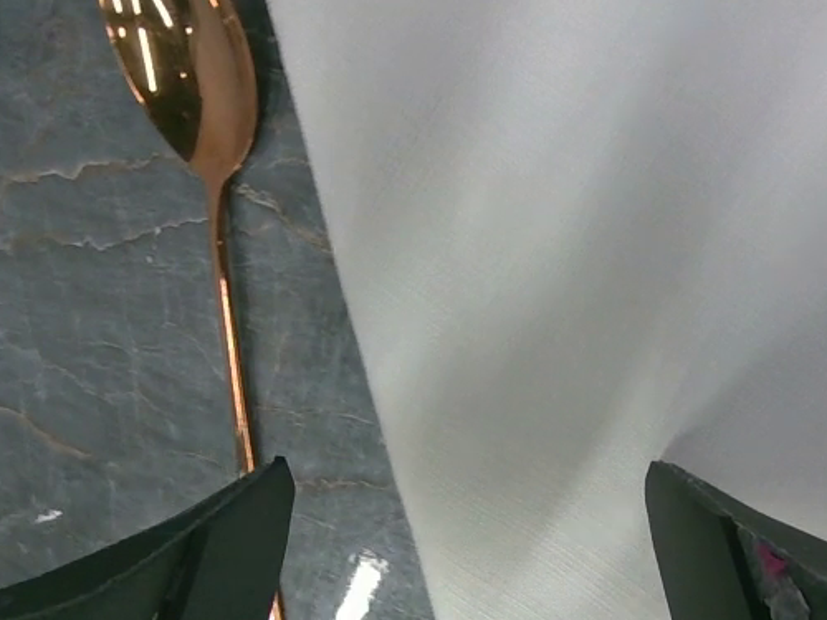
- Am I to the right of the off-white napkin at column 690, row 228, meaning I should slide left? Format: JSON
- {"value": false}
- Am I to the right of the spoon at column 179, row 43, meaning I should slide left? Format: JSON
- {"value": true}
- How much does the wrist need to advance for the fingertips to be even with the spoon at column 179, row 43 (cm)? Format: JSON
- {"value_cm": 7.0}
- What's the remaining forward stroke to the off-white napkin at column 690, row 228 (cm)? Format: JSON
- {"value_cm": 3.5}
